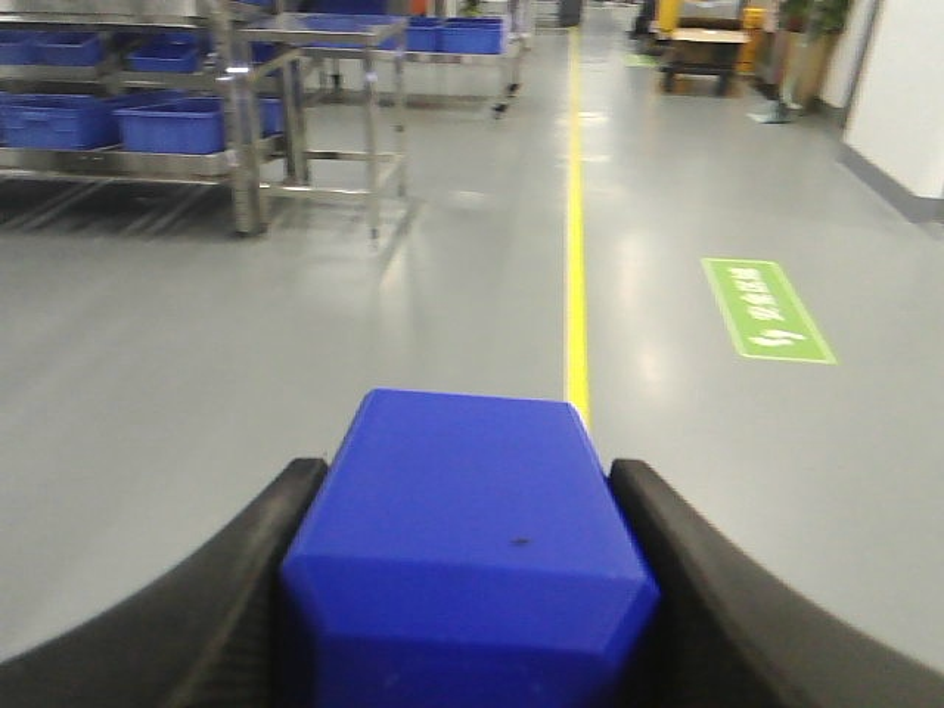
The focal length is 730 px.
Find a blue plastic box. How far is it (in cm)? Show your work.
Position in the image: (466, 571)
Edge pixels: (289, 549), (637, 549)
Apparent span = 637 - 289 = 348 px
Actual span ≈ 4.4 cm
Distance = focal length · actual span / apparent span = 730 · 4.4 / 348 = 9.2 cm
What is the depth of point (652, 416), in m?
1.890
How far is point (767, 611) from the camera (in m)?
0.076
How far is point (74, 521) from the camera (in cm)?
149.4
